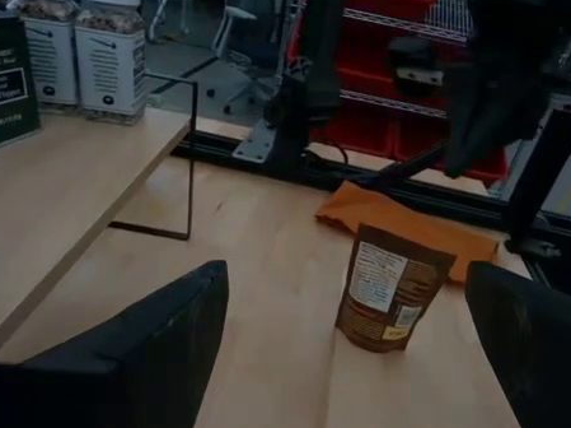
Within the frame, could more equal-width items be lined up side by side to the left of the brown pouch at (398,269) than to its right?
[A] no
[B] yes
B
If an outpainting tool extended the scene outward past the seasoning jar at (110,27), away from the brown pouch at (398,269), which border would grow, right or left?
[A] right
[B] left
B
